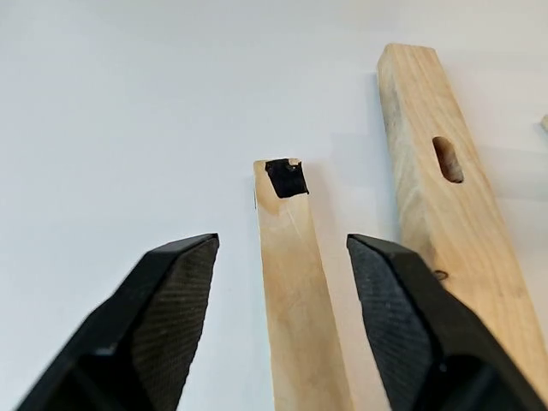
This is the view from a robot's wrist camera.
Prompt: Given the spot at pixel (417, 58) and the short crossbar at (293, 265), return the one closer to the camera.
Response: the short crossbar at (293, 265)

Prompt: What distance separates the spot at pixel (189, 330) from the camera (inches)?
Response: 2.9 inches, roughly.

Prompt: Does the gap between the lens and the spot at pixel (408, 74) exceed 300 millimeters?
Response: no

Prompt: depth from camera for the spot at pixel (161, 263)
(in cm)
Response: 6.8 centimeters or so.

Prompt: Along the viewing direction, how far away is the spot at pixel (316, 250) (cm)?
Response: Its depth is about 11.8 centimeters.

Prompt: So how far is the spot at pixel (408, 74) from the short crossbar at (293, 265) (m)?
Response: 0.150 meters or so.

